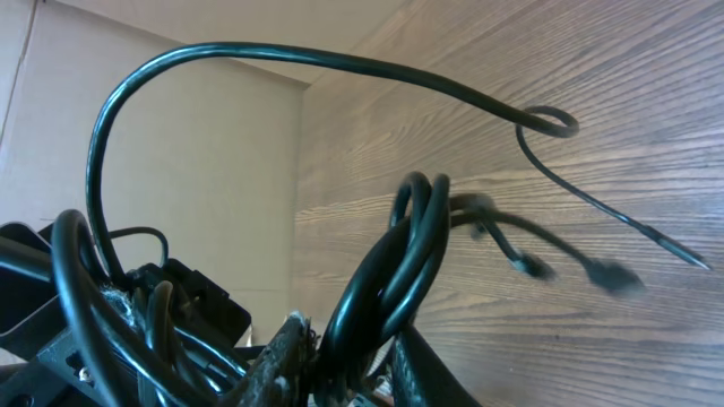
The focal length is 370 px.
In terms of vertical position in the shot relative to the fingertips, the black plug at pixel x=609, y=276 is further up.
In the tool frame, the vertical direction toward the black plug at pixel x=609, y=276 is down.
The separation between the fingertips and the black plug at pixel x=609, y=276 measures 36.3 centimeters.
